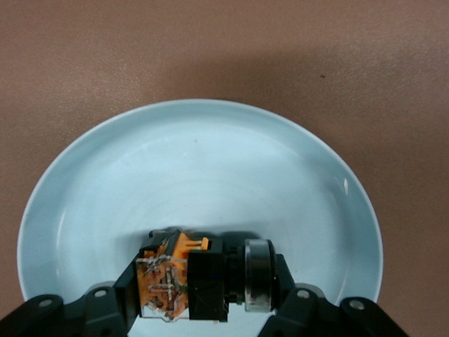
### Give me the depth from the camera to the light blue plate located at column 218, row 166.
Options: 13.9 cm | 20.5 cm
13.9 cm

